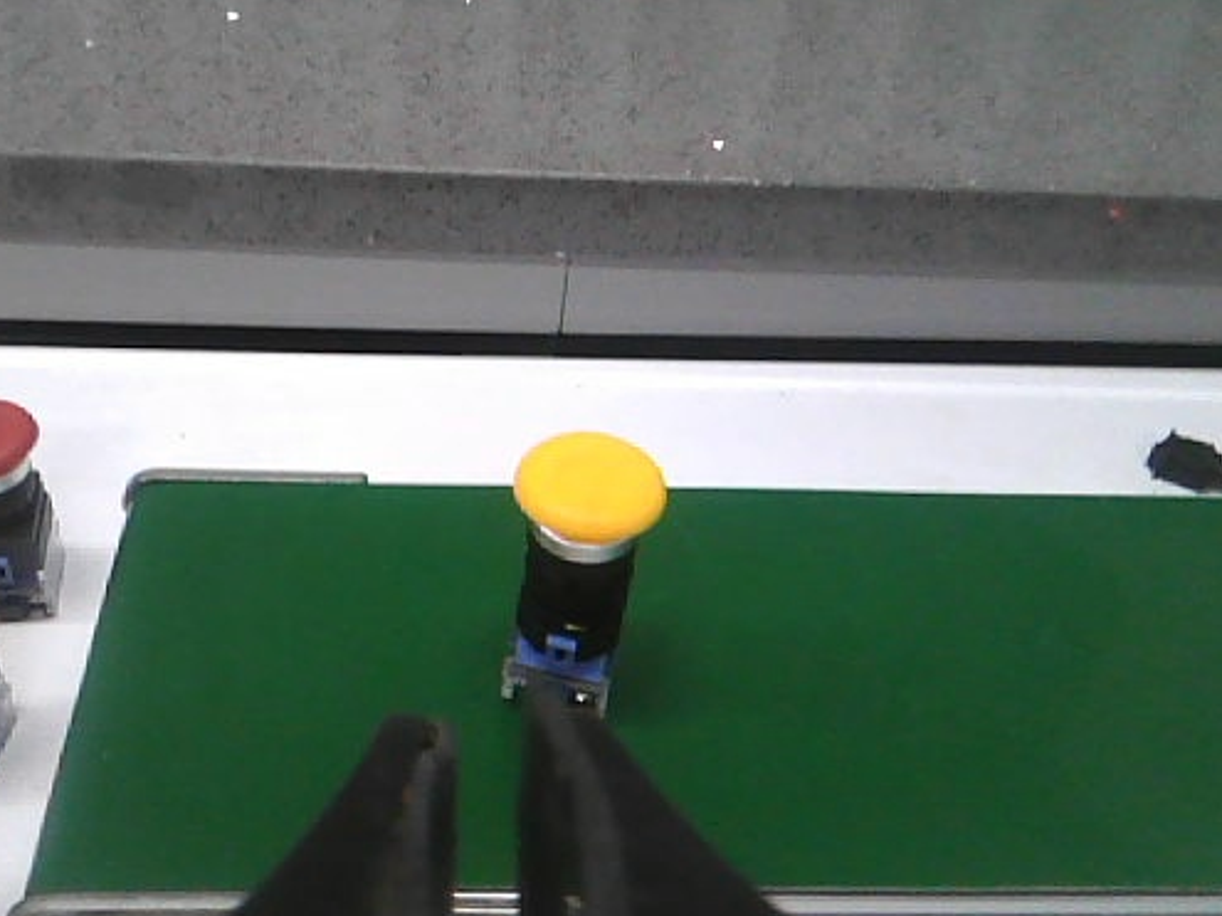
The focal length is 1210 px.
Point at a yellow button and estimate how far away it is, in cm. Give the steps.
Location: (593, 490)
Opposite edges: (514, 488), (665, 488)
Size in the image = 665 - 514 = 151 px
Actual size ≈ 3.7 cm
Depth = focal length · actual size / size in the image = 1210 · 3.7 / 151 = 29.6 cm
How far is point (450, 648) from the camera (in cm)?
35.6
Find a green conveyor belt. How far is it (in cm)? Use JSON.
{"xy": [885, 690], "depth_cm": 35.3}
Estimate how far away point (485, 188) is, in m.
0.518
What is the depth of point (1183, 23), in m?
0.685
